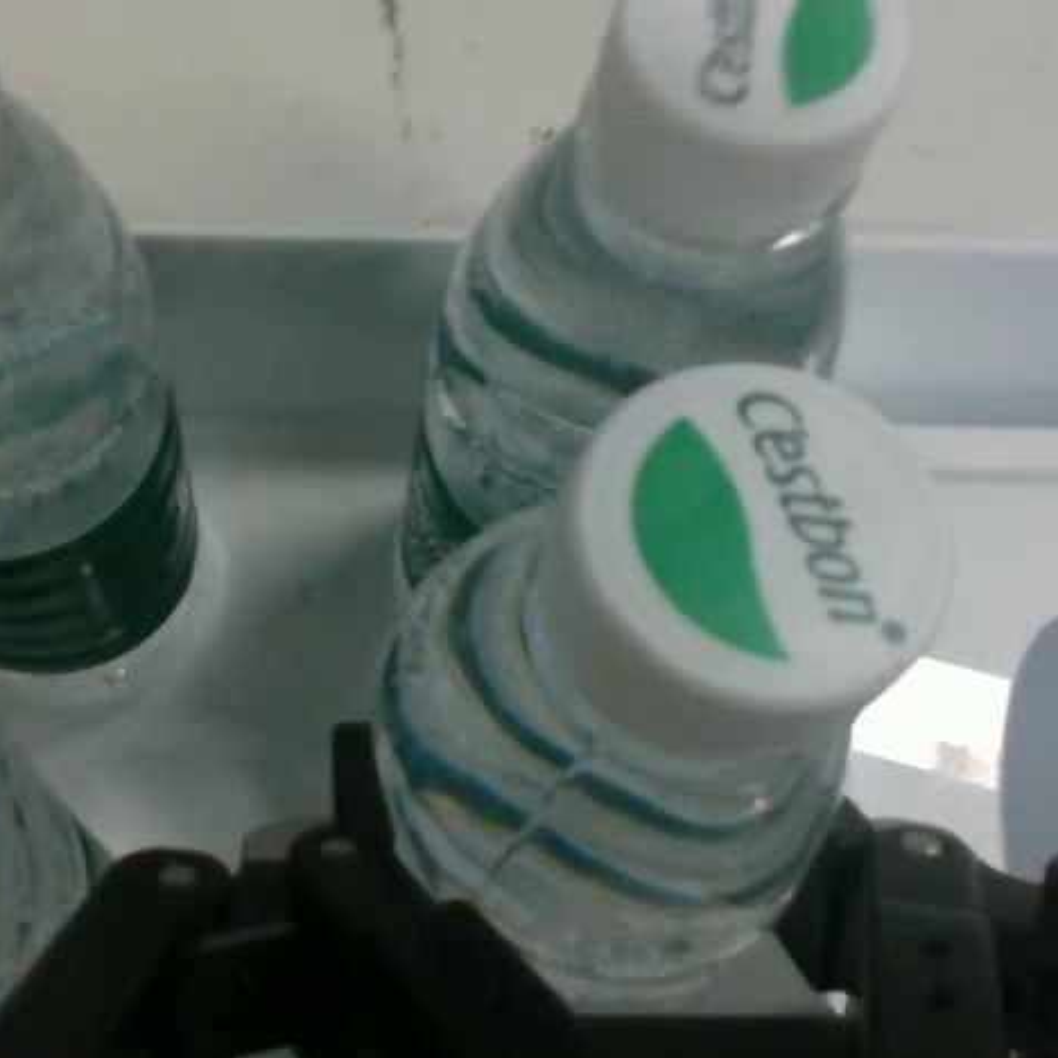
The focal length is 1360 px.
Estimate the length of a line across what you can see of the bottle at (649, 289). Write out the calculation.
Physical size ≈ 5.1 cm
Edges: (466, 246), (840, 335)
Apparent size = √((840 − 466)² + (335 − 246)²) = 384 px
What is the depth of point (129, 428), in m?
0.224
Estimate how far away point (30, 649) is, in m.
0.273
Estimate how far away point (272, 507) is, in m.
0.322
